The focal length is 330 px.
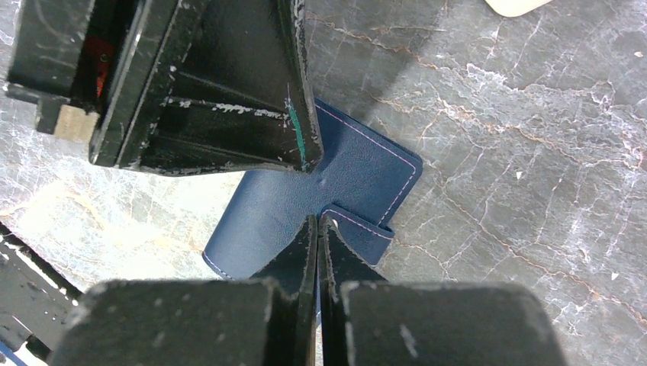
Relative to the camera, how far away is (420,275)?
0.590 feet

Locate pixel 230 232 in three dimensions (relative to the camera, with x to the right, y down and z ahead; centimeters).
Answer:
(-4.8, 2.5, 17.2)

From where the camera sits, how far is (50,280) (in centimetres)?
20.7

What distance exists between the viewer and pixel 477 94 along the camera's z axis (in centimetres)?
16.5

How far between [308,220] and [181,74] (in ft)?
0.238

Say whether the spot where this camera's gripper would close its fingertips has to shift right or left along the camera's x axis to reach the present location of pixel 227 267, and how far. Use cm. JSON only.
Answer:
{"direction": "left", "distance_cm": 4.8}

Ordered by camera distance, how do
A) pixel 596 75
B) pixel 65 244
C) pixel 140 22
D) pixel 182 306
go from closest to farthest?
pixel 182 306
pixel 140 22
pixel 596 75
pixel 65 244

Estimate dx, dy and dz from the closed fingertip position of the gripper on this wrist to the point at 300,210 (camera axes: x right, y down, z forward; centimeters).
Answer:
(-0.9, -0.4, 1.2)

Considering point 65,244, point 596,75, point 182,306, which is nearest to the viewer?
point 182,306

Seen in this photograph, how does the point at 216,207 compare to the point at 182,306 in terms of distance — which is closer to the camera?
the point at 182,306

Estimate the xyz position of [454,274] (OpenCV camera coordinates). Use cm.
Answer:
(7.2, 4.9, 17.8)

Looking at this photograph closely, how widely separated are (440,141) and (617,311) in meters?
0.128

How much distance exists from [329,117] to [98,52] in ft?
0.317

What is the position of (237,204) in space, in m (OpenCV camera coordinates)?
(-0.044, 0.011, 0.171)

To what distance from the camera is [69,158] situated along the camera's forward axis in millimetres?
194

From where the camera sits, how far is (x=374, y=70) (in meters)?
0.169

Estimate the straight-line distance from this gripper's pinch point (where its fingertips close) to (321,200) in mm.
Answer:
14

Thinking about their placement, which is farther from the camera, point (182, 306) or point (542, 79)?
point (542, 79)

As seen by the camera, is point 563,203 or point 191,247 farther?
point 191,247

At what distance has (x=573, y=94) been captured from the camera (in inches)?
6.29

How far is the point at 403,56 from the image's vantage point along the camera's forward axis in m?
0.166

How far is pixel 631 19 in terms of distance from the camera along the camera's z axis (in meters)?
0.153

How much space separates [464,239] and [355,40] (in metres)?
0.118

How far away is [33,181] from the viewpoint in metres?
0.199

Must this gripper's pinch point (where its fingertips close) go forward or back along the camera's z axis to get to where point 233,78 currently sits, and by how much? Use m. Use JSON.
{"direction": "back", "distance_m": 0.051}

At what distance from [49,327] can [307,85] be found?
0.770ft
